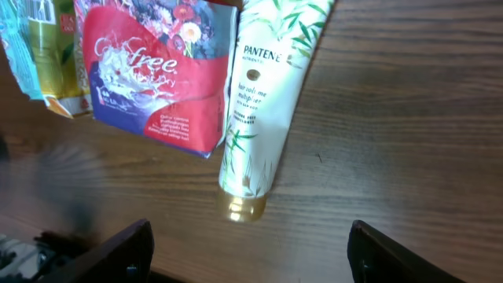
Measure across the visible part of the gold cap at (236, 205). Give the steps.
Real size ~ 4.4 cm
Opposite edges: (216, 202), (264, 211)
Size in pixels = sqrt((264 - 216)**2 + (211 - 202)**2) = 49 px
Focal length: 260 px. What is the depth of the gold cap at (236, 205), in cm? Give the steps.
Depth = focal length * real size / size in pixels = 260 * 4.4 / 49 = 23.3 cm
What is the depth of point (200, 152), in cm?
21.3
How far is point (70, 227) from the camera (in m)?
0.455
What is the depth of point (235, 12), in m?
0.184
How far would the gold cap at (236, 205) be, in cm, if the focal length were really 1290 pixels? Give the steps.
Depth = focal length * real size / size in pixels = 1290 * 4.4 / 49 = 115.8 cm
